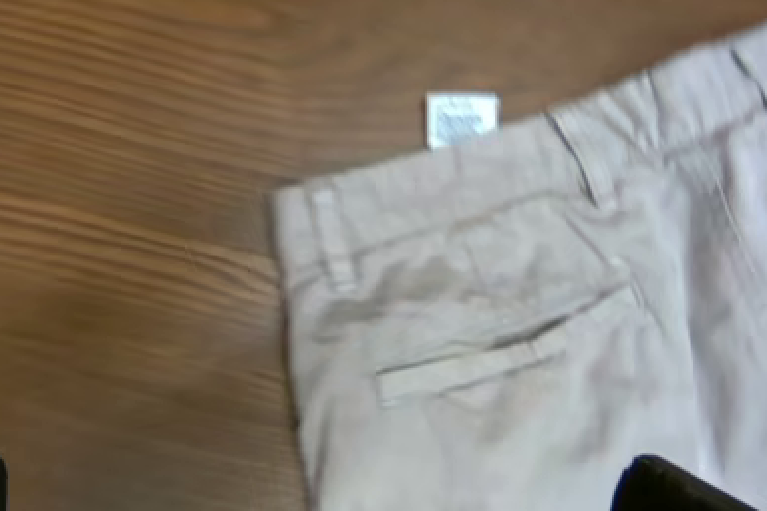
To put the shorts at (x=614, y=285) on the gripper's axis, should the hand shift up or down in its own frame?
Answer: It's down.
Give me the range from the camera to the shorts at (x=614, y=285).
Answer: Close to 338 mm.
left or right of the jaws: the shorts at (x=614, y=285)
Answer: I'd say right.
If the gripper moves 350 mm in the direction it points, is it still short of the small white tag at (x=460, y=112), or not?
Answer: no
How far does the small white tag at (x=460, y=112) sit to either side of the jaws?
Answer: 76 mm to the right.
